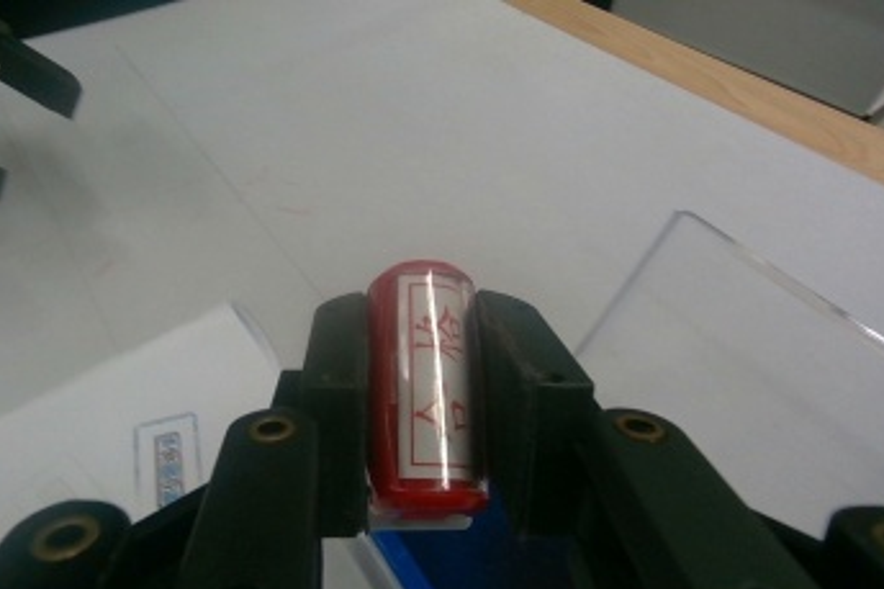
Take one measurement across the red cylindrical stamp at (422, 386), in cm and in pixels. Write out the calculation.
Physical span: about 4.5 cm
Opposite edges: (415, 263), (431, 518)
Span in the image = sqrt((431 - 415)^2 + (518 - 263)^2) = 256 px
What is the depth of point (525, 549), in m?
0.177
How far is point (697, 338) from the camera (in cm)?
24.6
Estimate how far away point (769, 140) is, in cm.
34.1
